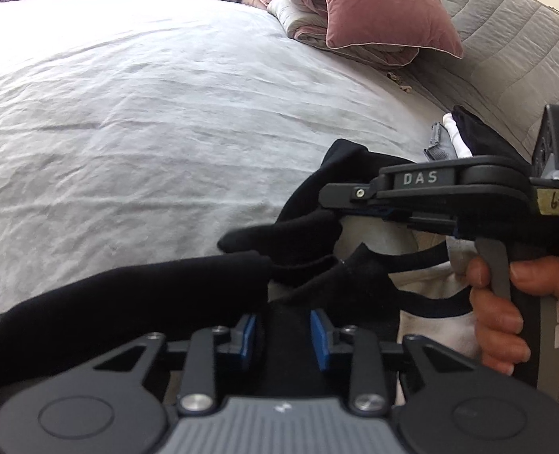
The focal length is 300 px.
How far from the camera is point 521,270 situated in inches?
4.61

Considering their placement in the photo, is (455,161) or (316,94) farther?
(316,94)

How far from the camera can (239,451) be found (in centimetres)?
4.3

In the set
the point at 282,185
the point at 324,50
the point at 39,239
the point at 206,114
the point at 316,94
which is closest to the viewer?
the point at 39,239

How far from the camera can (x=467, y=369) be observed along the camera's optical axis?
0.07 m

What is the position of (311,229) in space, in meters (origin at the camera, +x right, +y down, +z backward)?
(0.022, 0.001, -0.204)

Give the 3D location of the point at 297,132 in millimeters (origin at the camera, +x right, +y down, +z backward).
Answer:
(21, -115, -349)

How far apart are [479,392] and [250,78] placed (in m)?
0.48

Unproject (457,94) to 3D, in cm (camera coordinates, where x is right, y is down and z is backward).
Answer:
(59.4, -45.6, -79.5)

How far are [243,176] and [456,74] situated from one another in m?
0.96

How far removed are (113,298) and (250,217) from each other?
12.9 cm

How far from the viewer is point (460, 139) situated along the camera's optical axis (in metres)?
0.45

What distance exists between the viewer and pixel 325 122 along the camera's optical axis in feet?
1.33

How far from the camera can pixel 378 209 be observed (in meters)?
0.19

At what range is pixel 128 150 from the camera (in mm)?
228

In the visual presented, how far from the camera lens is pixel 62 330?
9.7 cm

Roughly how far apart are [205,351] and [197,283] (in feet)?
0.21

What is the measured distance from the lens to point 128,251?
16.8 centimetres

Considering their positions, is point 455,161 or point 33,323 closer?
point 33,323

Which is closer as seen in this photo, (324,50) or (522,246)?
(522,246)

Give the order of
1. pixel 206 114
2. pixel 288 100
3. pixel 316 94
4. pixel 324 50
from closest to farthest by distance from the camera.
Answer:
pixel 206 114, pixel 288 100, pixel 316 94, pixel 324 50

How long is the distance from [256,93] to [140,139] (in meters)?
0.21

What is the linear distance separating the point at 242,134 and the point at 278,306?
0.21 meters
